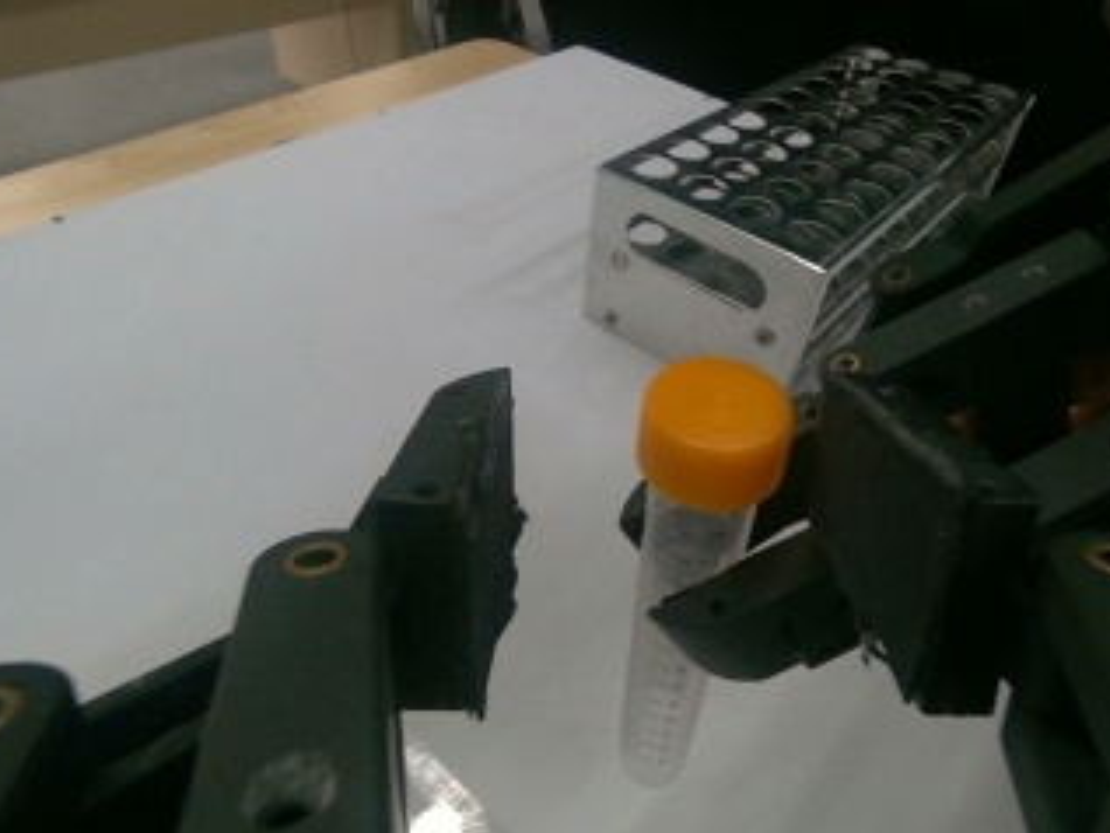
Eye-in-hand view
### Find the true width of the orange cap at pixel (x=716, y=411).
2.0 cm

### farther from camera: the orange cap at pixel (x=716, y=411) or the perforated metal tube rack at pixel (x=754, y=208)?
the perforated metal tube rack

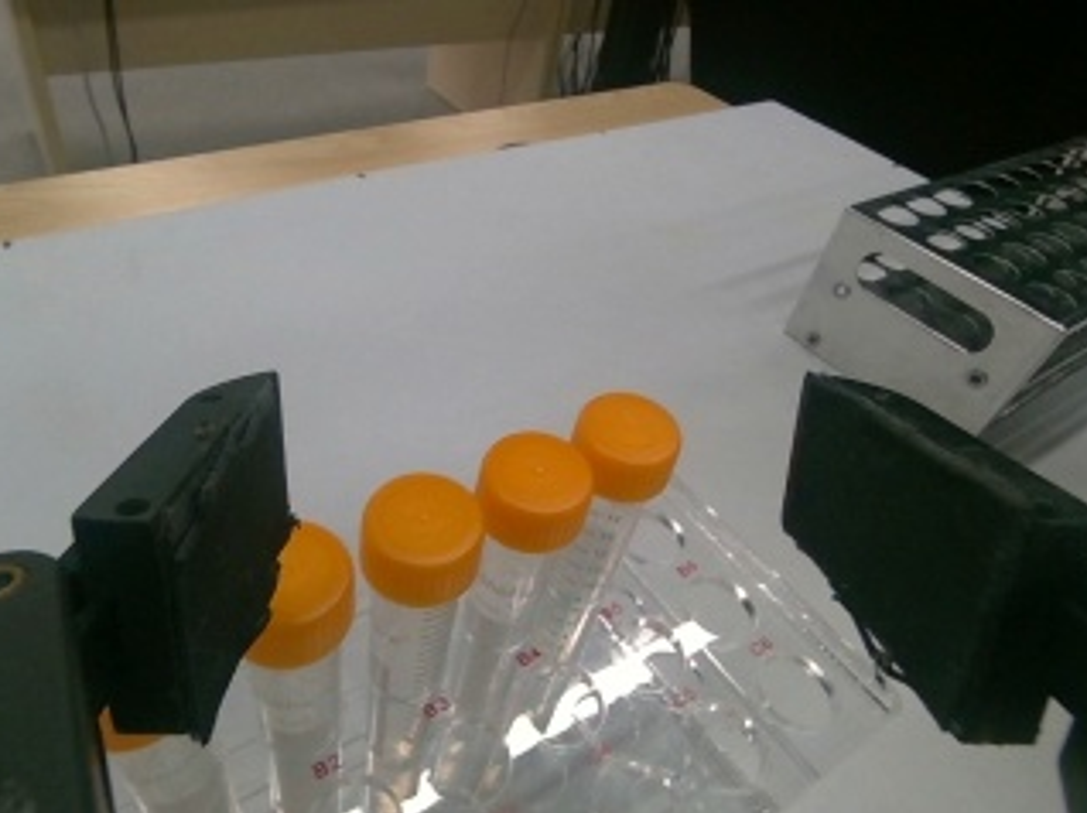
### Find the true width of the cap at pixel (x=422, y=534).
1.9 cm

